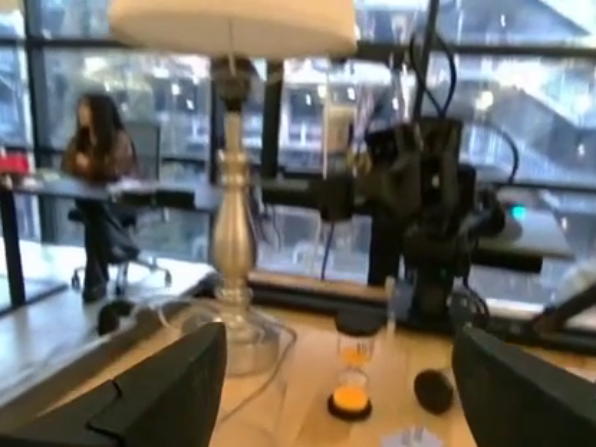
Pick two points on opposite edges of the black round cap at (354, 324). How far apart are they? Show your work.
Real size ≈ 4.8 cm
Edge pixels: (335, 324), (384, 324)
Size in the image = 384 - 335 = 49 px
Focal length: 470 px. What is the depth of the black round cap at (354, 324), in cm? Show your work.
Depth = focal length * real size / size in the image = 470 * 4.8 / 49 = 46.0 cm
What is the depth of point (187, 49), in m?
0.465
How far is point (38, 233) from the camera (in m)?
4.181
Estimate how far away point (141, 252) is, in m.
3.446
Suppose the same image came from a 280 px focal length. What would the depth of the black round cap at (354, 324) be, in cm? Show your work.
Depth = focal length * real size / size in the image = 280 * 4.8 / 49 = 27.4 cm
